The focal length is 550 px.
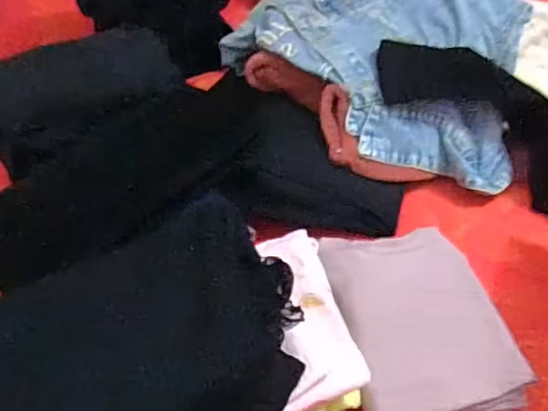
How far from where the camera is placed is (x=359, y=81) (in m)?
0.62

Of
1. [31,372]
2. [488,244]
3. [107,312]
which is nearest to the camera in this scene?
[31,372]

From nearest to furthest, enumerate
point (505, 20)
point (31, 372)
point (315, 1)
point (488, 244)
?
point (31, 372) < point (488, 244) < point (505, 20) < point (315, 1)

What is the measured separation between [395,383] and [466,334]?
0.08m

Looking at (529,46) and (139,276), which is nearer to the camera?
(139,276)

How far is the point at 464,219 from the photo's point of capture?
0.61 metres

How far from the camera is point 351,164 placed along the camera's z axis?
24.46 inches

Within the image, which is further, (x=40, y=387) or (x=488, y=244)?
(x=488, y=244)

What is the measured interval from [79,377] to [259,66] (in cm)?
42.6

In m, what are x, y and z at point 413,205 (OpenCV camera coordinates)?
(0.170, 0.000, 0.642)

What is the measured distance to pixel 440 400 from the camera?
433 millimetres

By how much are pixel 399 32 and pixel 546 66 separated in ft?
0.64

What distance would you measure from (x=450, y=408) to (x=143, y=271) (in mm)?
285

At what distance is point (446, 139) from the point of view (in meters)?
0.63

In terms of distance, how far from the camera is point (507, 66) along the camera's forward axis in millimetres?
630

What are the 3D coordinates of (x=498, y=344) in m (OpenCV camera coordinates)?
(0.197, 0.122, 0.454)

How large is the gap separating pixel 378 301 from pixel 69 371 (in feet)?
0.86

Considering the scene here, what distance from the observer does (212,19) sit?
0.91 meters

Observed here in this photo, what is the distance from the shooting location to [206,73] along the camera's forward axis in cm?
91.8

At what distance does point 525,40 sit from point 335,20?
0.25 m

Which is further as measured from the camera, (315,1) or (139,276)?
(315,1)

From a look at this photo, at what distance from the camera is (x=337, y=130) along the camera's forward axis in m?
0.63

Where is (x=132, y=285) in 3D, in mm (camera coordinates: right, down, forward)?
(-116, 67, 482)
